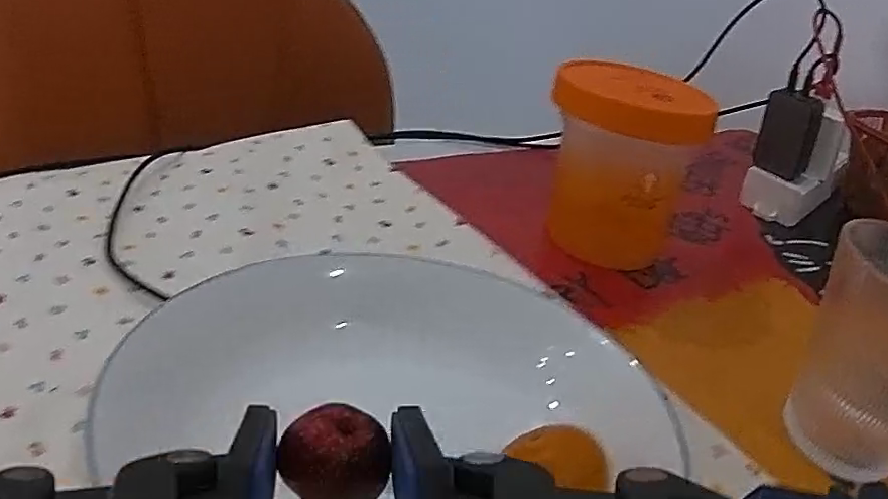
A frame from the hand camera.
- Which direction, right or left, would a robot push the white plate at (494, 358) to get it to the dark red fruit at (337, 449)?
(1) left (2) right
- (1)
- Hey, the place where the orange-lidded container at (634, 126) is: how would the white plate at (494, 358) have to move to get there, in the camera's left/right, up/down and forward/back?
(1) right: 3.8 in, up: 4.5 in, forward: 2.8 in (2) left: 3.8 in, down: 4.5 in, forward: 2.8 in (3) left: 3.8 in, up: 4.5 in, forward: 2.8 in (4) right: 3.8 in, down: 4.5 in, forward: 2.8 in
- (1)
- Is the orange-lidded container at (634, 126) supposed to come closer to the camera or go farther from the camera to get to the dark red fruit at (337, 449)?
(1) closer (2) farther
- (1)
- quick one: in the image, would the orange-lidded container at (634, 126) go down or up to get to the dark red fruit at (337, 449)?
(1) up (2) down
- (2)
- Is the dark red fruit at (337, 449) too wide to go between the gripper's fingers at their full opening of 2 in?
(1) Yes (2) No
- (2)
